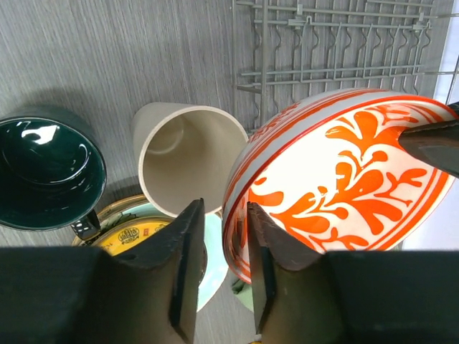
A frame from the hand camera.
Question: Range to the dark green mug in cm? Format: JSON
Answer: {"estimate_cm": 26.9}

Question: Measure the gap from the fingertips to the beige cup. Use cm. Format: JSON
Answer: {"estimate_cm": 17.6}

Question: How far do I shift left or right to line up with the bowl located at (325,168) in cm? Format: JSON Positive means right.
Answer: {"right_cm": 5.9}

